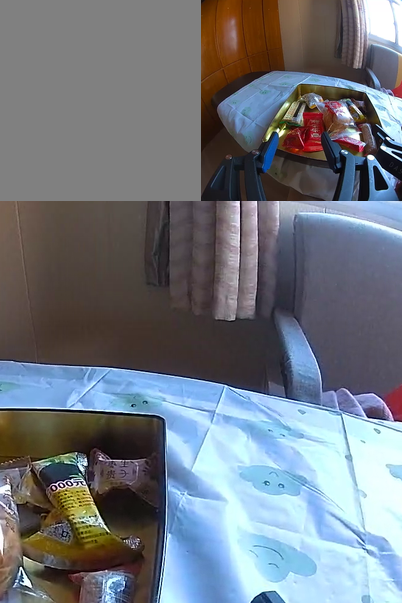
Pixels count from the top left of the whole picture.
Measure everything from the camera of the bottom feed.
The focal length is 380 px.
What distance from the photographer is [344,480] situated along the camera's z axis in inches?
14.30

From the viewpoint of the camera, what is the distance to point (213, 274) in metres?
1.058

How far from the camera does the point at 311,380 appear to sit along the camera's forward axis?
686 mm

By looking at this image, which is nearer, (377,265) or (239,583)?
(239,583)

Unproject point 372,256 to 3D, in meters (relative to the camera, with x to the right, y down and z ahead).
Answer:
(0.540, -0.451, 0.990)

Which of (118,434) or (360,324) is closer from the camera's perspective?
(118,434)

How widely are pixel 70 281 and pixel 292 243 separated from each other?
873 mm

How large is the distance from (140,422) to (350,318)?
36.14 inches

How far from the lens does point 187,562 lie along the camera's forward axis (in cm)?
24.5

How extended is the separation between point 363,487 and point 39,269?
1.494 meters

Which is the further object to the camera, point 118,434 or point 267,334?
point 267,334

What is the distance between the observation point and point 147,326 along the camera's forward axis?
1.449 meters

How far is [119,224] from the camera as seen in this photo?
1297 millimetres

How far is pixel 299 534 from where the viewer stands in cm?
28.9

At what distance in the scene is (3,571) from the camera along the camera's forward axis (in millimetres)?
171

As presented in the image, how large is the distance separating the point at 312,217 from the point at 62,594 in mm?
1162

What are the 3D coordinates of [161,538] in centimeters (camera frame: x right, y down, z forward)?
(-2.0, 7.3, 19.1)
